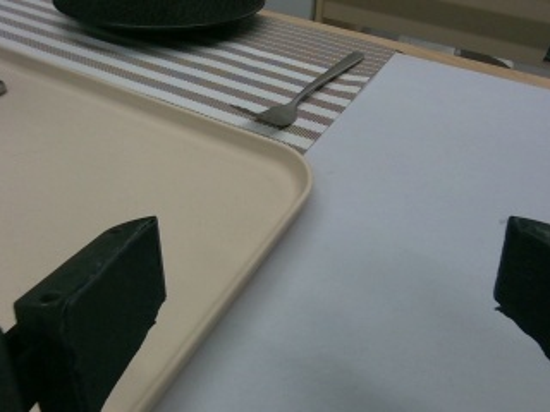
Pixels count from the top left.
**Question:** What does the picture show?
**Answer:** It shows a robot gripper's view of a table with a beige tray, a striped placemat, a fork and a dark plate.

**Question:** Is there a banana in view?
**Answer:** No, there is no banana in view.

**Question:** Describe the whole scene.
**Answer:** A beige tray with a raised rim lies on a pale tabletop, next to a striped placemat holding a metal fork and a dark plate. Two dark gripper fingers reach in from the left and right sides. The wooden edge of the table shows in the background.

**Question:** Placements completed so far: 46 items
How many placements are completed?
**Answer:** 46 items have been placed so far.

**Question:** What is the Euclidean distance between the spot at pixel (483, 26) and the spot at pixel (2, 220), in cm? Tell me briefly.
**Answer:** About 143.3 cm, straight-line.

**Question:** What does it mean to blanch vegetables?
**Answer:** Boil briefly, then chill in ice water.

